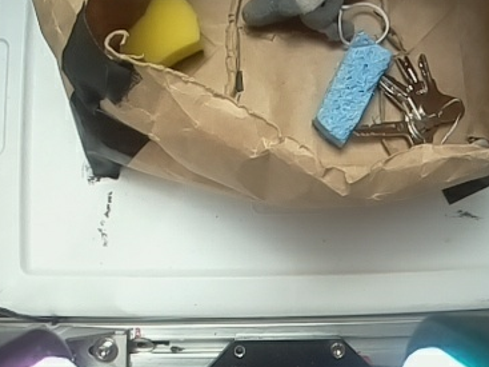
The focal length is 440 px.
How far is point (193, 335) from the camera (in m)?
0.29
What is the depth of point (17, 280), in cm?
30.0
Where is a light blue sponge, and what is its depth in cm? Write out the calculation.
Position in the image: (367, 60)
Edges: (326, 138), (375, 43)
Size in the image = √((375 - 326)² + (138 - 43)²) = 107 px
True size ≈ 6.9 cm
Distance = focal length × true size / size in the image = 440 × 6.9 / 107 = 28.4 cm
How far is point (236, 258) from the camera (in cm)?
29.8
